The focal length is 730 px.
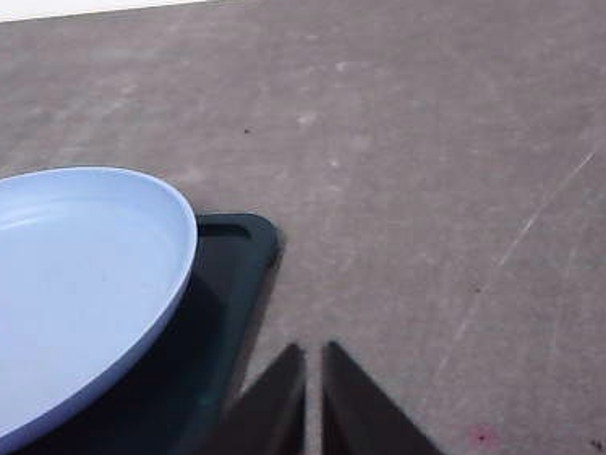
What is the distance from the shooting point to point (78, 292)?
1.129ft

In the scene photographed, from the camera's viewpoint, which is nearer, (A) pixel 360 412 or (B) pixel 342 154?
(A) pixel 360 412

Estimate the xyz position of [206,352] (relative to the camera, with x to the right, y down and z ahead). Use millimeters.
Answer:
(-40, 51, 305)

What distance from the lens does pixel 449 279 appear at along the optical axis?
32.6 cm

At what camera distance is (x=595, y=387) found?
0.874 ft

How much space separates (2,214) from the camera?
39.4 centimetres

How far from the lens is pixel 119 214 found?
37.8 centimetres

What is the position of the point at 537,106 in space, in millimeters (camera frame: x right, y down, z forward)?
(142, -74, 440)

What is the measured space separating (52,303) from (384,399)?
0.269 m

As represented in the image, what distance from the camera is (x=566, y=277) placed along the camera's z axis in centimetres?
31.5

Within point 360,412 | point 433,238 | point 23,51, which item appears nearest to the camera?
point 360,412

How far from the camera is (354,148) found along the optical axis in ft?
1.420

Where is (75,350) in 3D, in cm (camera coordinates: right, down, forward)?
(-9.5, 5.1, 31.2)

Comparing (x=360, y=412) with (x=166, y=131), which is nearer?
(x=360, y=412)

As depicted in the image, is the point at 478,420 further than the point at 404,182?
No

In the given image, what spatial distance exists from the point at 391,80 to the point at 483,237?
0.191 m

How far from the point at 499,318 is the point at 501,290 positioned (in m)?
0.017

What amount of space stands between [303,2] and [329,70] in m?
0.165

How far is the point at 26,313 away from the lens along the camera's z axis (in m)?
0.339

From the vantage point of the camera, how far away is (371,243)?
35.6 centimetres

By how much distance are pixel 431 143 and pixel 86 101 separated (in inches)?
10.81

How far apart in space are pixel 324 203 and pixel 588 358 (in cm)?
16.0

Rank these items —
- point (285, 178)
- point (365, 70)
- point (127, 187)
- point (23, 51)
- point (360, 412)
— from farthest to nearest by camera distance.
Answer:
point (23, 51)
point (365, 70)
point (285, 178)
point (127, 187)
point (360, 412)
